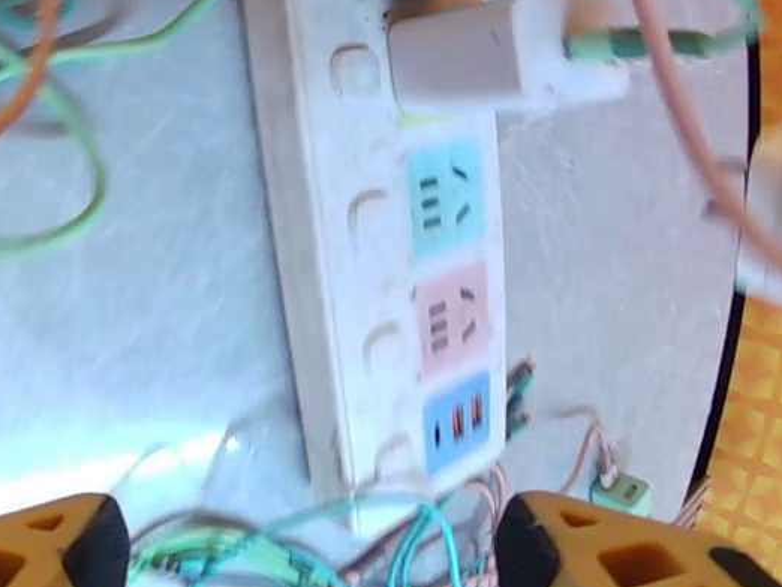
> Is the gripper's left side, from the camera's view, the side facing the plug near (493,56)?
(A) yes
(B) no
(B)
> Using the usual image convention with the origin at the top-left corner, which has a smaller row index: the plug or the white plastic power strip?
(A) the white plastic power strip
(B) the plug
(B)
